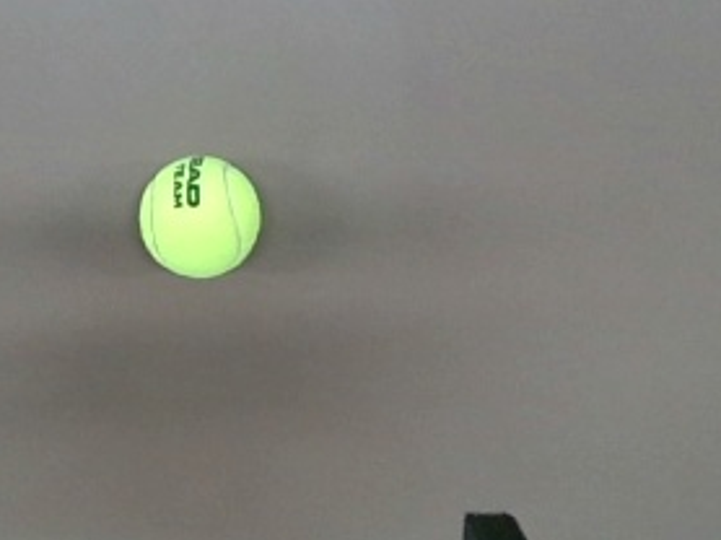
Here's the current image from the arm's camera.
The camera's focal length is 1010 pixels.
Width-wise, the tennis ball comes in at 0.07 metres.
